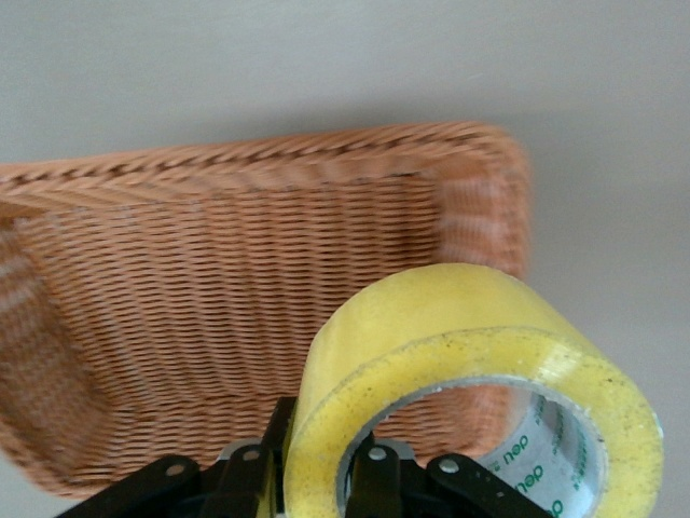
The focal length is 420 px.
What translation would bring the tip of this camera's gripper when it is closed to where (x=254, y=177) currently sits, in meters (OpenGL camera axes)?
(-0.040, 0.108, -0.060)

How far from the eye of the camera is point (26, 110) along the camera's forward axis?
0.779 ft

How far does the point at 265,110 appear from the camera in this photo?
0.24 m

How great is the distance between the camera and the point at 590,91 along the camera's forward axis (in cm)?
24.1

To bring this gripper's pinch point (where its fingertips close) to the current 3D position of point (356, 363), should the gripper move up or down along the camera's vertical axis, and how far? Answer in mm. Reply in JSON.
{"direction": "up", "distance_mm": 36}

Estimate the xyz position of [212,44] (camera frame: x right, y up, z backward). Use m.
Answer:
(-0.074, 0.119, -0.225)

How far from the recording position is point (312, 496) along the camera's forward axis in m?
0.12

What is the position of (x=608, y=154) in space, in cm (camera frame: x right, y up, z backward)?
(16.2, 6.8, -25.7)

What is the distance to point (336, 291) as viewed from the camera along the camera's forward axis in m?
0.29

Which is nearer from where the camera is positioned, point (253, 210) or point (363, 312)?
point (363, 312)

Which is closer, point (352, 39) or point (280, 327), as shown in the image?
point (352, 39)

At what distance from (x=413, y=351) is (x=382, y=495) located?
3.3 cm

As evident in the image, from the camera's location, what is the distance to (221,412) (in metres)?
0.33

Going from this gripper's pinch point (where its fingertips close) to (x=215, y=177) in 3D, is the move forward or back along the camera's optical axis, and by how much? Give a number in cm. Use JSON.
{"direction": "forward", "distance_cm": 4.6}

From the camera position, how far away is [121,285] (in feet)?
0.93

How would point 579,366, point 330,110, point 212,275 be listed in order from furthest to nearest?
point 212,275 > point 330,110 > point 579,366

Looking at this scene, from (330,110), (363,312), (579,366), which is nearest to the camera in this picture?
(579,366)

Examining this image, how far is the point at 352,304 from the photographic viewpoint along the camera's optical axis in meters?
0.14

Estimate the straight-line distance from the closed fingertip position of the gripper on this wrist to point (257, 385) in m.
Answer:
0.18

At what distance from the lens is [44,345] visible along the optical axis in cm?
28.7

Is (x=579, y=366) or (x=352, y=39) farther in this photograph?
(x=352, y=39)

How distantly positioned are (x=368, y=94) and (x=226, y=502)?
0.21 meters

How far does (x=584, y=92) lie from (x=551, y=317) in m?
0.19

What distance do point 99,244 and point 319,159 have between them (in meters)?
0.17

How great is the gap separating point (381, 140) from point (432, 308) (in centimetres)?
10.3

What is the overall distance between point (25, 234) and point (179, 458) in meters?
0.23

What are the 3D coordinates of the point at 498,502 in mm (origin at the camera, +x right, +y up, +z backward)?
(35, -55, -95)
